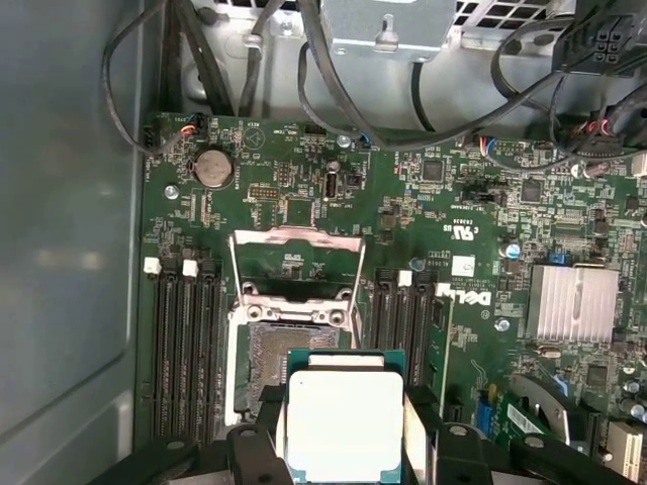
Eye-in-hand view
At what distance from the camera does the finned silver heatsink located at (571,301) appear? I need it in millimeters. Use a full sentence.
From the lens, the finned silver heatsink located at (571,301) is about 227 mm away.
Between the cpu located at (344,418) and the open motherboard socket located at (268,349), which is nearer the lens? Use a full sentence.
In the depth comparison of the open motherboard socket located at (268,349) and the cpu located at (344,418), the closer one is the cpu.
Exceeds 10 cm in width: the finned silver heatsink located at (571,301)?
nope
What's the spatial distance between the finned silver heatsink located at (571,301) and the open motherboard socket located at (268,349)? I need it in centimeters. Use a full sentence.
The real-world distance between the finned silver heatsink located at (571,301) and the open motherboard socket located at (268,349) is approximately 17.6 cm.
